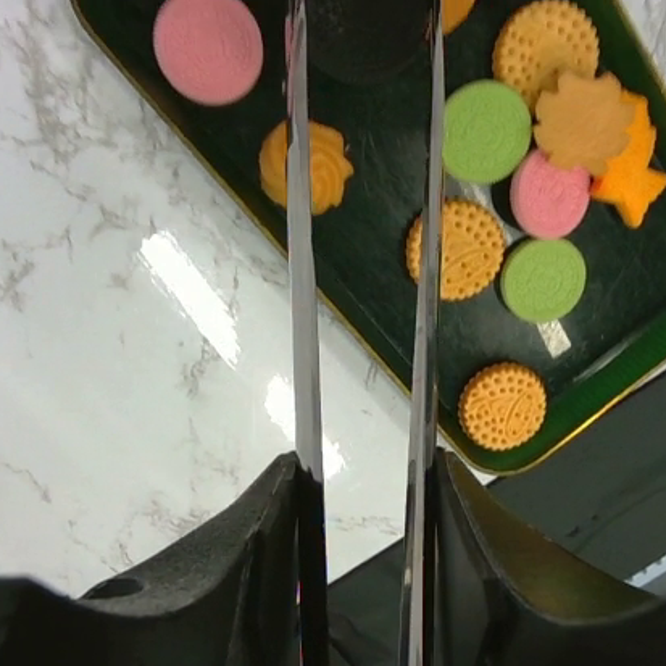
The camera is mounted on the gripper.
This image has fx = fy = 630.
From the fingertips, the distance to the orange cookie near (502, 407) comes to 200 millimeters.
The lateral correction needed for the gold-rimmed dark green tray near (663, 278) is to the right.
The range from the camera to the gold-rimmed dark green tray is 339 millimeters.
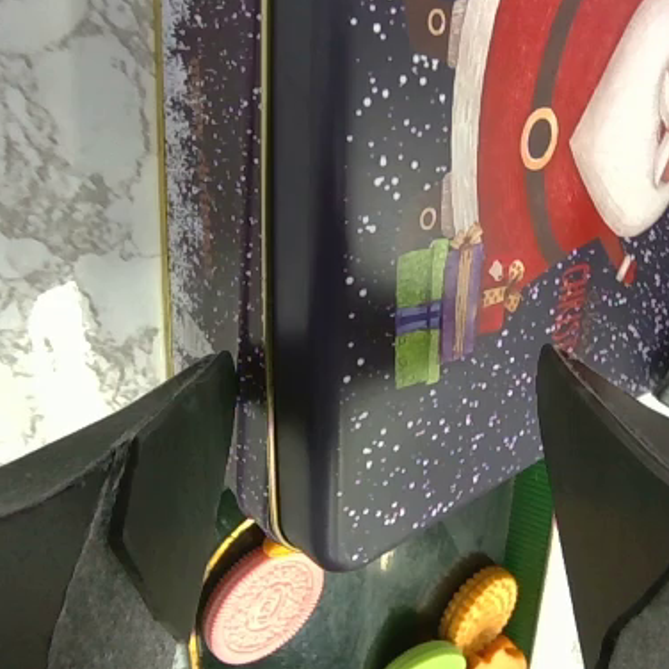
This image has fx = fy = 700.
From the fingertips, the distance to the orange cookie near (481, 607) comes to 233 millimeters.
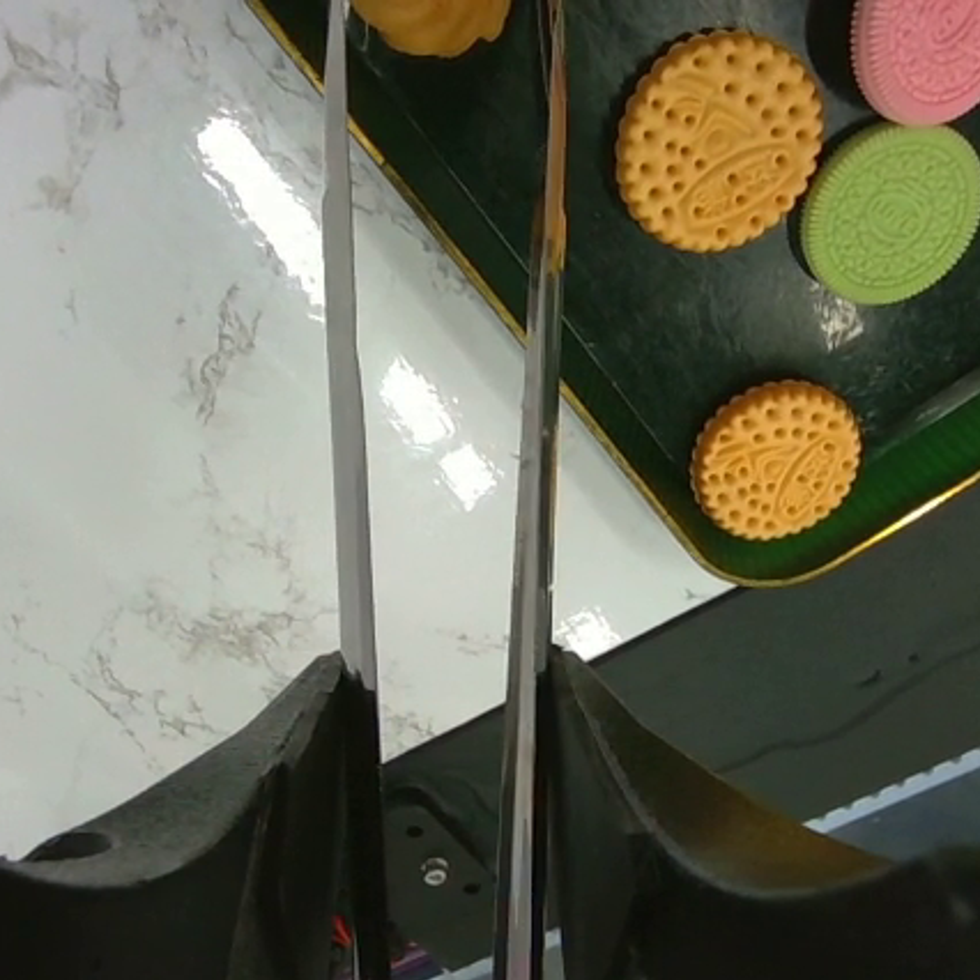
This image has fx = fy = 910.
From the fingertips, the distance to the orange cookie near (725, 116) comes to 147 millimeters.
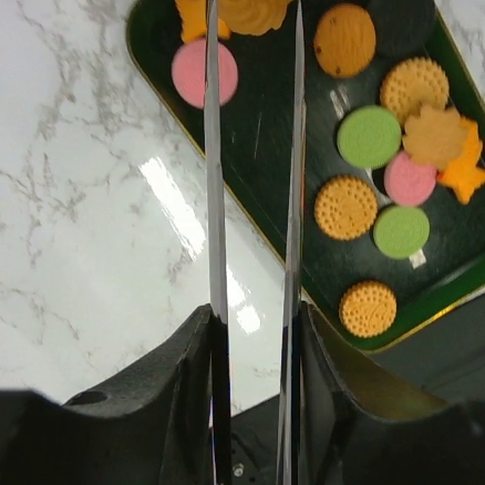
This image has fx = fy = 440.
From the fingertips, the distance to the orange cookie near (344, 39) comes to 223 millimeters.
